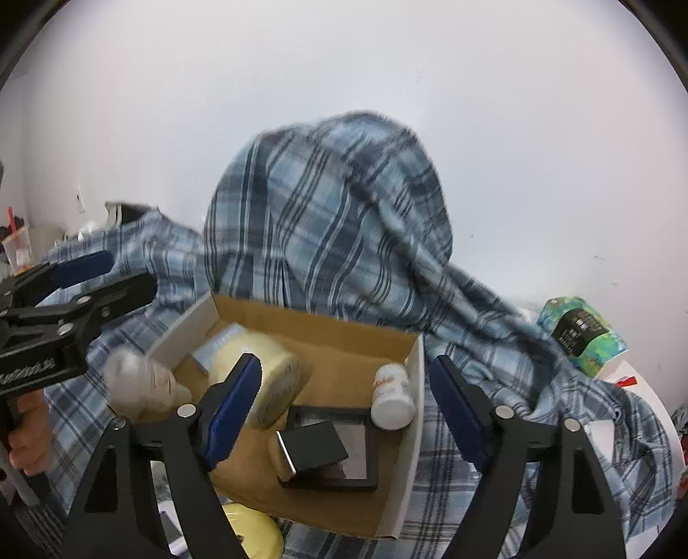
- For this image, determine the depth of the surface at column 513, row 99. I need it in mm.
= 223
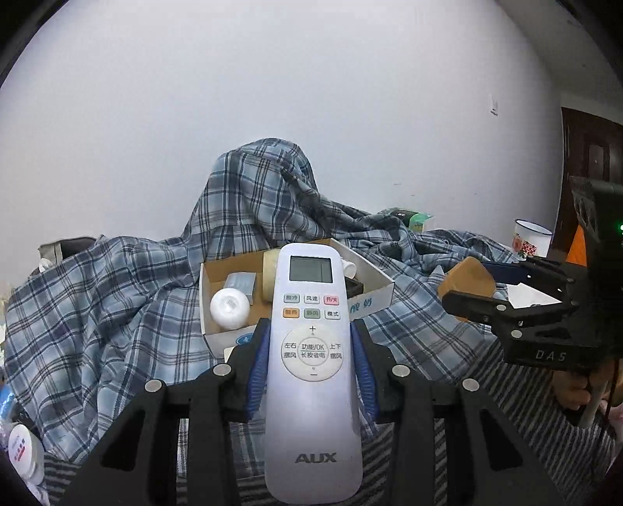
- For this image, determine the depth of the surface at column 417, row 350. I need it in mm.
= 240
